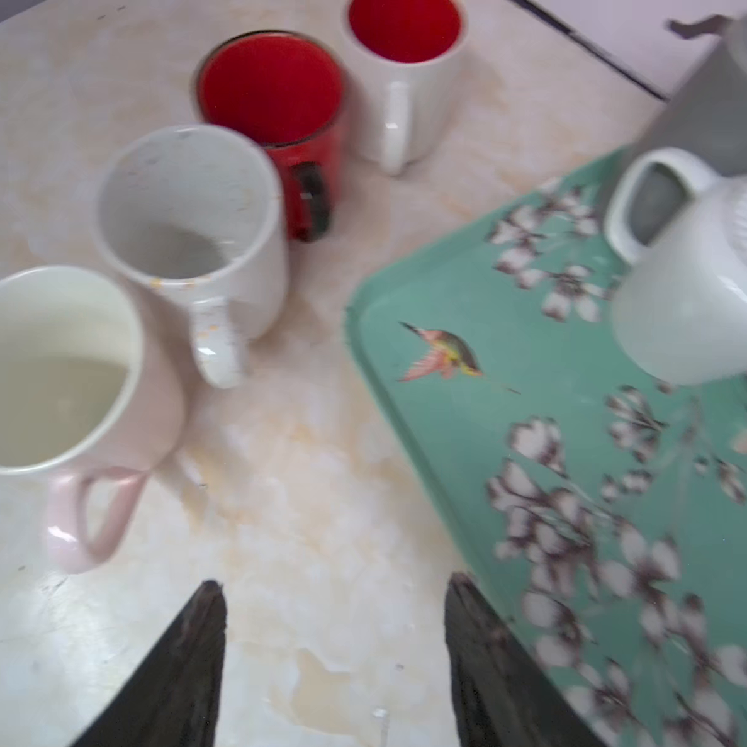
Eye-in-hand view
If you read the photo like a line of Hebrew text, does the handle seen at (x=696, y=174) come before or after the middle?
before
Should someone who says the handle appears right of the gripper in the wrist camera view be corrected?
no
